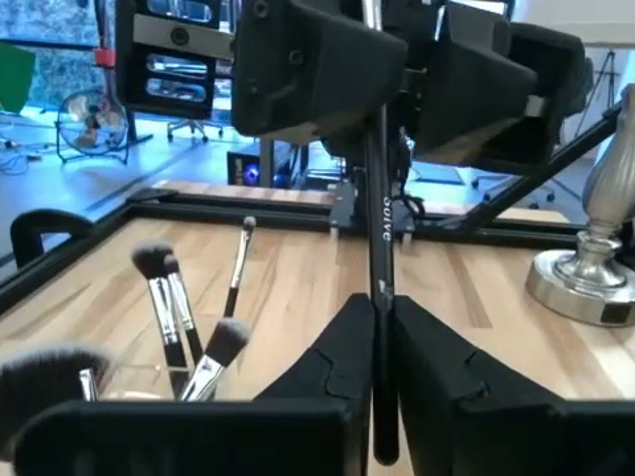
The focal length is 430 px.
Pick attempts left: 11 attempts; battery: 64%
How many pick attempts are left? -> 11 attempts
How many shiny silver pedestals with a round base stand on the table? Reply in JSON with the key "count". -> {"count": 1}
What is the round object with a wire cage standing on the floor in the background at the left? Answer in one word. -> Fan
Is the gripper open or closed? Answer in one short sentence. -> The gripper is closed on a thin black stick.
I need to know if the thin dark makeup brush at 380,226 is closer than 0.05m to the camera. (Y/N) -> N
